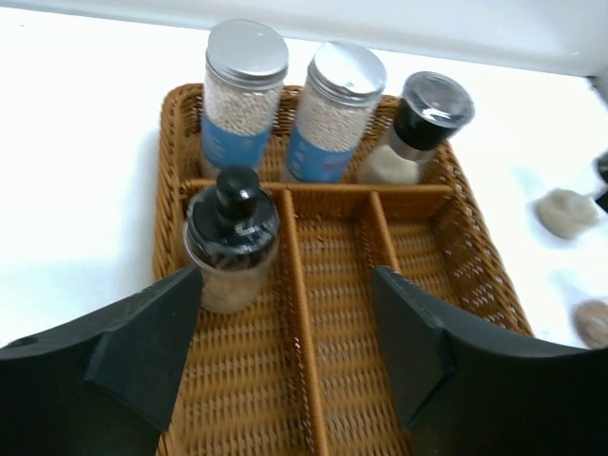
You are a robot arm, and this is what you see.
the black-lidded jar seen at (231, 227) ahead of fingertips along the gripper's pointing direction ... 2.4 in
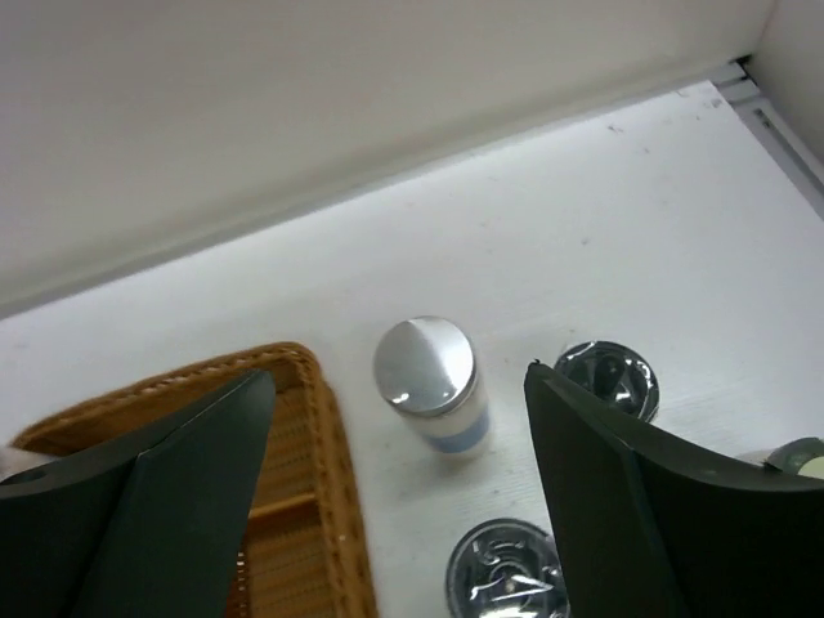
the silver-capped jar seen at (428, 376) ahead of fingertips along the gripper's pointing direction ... 2.8 in
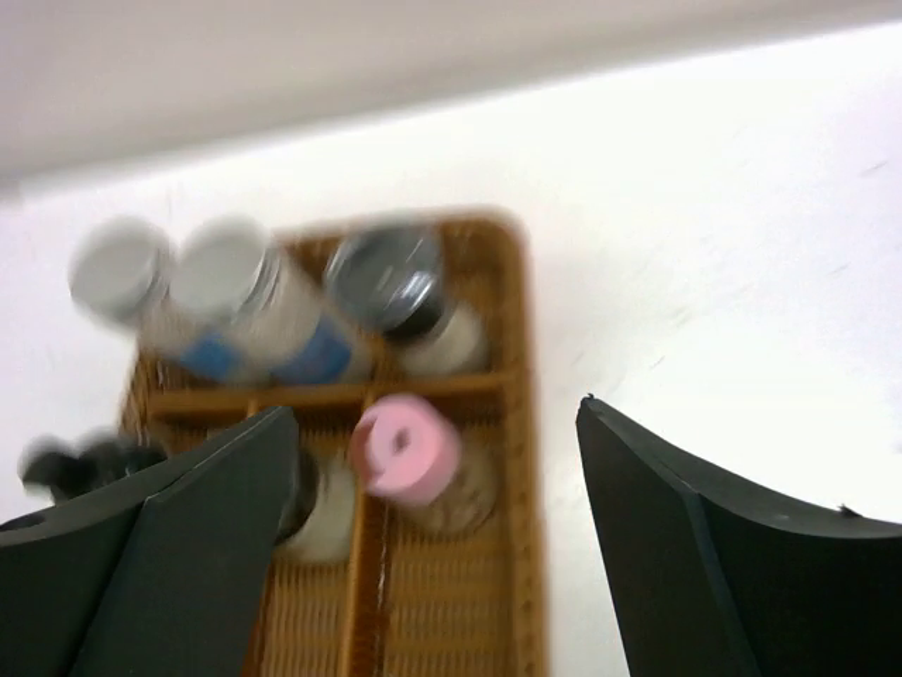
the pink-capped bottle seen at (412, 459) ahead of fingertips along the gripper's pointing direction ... 2.0 in
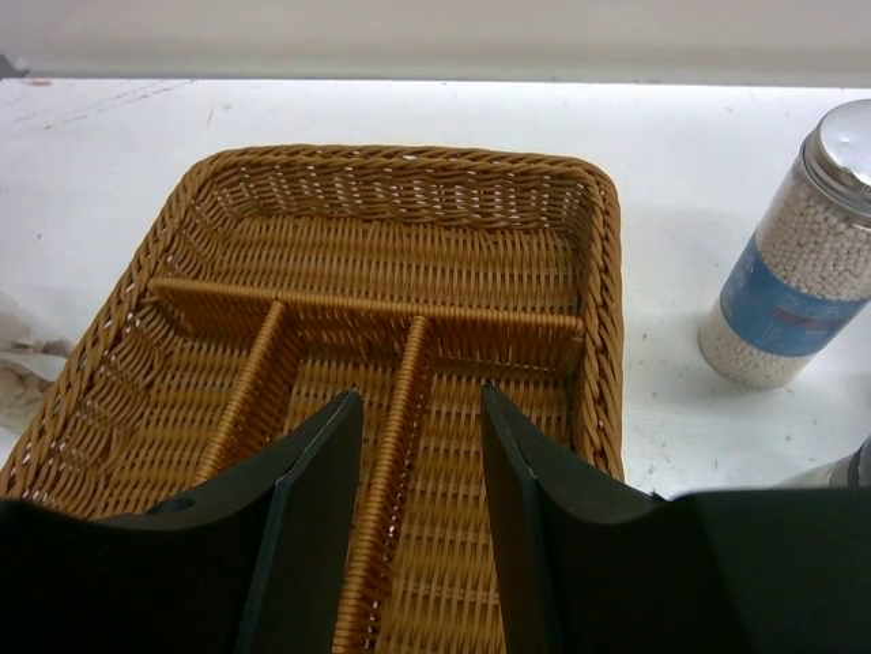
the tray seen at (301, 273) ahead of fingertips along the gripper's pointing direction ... 7.7 in
